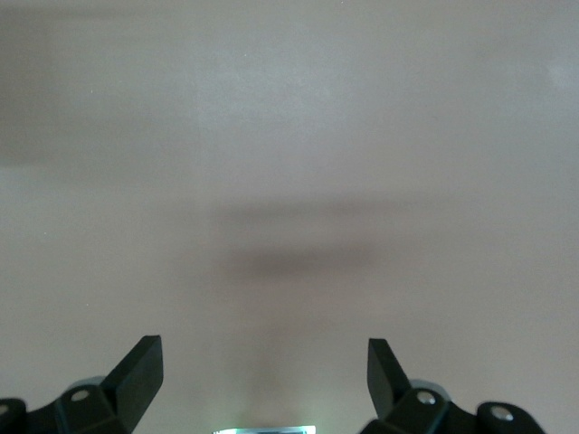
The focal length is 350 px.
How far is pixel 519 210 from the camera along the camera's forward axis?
58.4 cm

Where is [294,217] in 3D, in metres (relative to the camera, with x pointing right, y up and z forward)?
(0.004, 0.002, 0.578)

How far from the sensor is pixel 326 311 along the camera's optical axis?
0.62 meters

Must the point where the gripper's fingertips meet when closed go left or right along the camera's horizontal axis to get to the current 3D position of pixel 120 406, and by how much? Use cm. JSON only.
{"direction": "left", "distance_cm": 4.8}

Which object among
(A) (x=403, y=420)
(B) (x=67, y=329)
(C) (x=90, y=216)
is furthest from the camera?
(B) (x=67, y=329)

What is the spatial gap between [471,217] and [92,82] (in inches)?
25.18

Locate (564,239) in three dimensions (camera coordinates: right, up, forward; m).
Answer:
(0.470, -0.036, 0.597)

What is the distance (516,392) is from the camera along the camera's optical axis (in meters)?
0.66

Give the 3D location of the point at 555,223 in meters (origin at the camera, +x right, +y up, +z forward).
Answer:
(0.448, -0.009, 0.591)

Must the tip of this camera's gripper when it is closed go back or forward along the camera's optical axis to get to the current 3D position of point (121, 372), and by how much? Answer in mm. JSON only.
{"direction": "back", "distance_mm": 46}

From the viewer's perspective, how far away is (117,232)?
0.58m

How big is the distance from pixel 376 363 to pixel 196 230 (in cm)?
48.5

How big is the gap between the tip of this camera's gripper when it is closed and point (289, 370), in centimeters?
52.6

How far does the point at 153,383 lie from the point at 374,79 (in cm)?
51.5

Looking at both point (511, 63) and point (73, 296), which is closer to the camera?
point (511, 63)

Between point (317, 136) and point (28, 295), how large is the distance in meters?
0.56

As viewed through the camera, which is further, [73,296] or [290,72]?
[73,296]

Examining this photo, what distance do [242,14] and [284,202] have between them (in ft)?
0.94

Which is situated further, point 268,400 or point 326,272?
point 268,400

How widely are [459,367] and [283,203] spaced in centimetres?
45.1

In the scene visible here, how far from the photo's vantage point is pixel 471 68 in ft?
1.75

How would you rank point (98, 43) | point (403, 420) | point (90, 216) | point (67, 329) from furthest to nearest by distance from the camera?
point (67, 329), point (90, 216), point (98, 43), point (403, 420)

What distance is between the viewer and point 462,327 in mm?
630

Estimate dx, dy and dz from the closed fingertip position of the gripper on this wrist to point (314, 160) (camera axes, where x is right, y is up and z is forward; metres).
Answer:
(0.047, 0.152, 0.394)

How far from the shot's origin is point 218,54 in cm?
52.0

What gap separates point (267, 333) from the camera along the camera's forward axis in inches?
24.55

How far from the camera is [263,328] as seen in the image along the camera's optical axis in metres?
0.62
